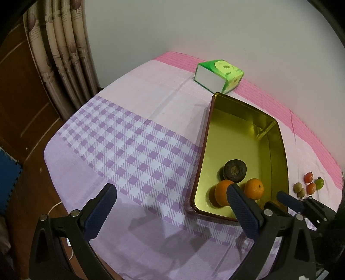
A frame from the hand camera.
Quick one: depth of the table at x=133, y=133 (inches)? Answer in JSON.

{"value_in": 9.3}

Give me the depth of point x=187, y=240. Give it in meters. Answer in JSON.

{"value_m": 0.157}

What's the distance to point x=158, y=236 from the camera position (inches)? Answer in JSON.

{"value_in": 6.2}

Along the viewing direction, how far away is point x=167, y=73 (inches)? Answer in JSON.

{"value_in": 14.0}

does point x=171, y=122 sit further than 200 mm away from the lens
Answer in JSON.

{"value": true}

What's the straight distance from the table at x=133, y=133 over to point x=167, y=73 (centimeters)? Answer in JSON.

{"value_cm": 23.6}

